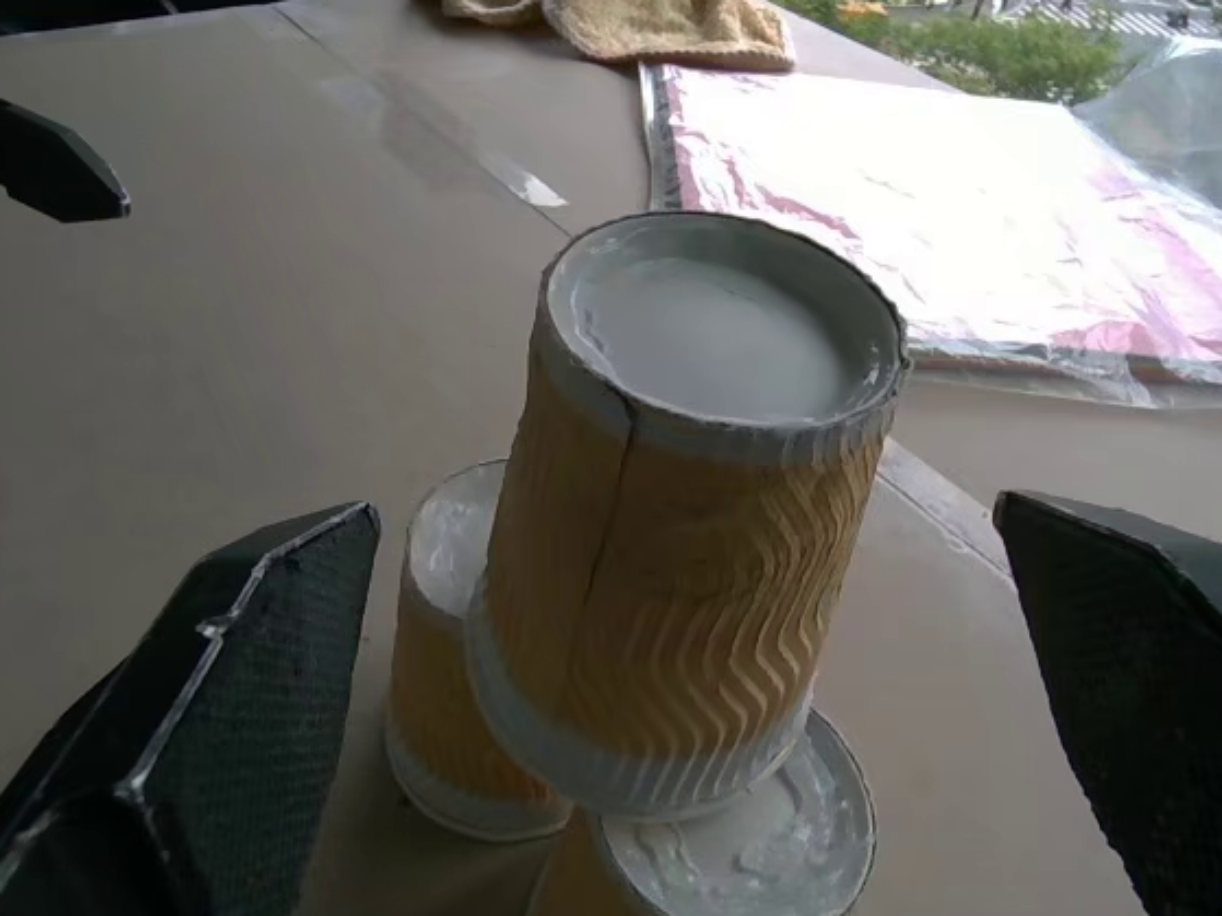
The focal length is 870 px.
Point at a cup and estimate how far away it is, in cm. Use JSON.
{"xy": [718, 363], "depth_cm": 11.4}
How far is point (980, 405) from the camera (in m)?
0.373
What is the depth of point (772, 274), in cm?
13.1
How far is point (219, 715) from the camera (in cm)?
6.5
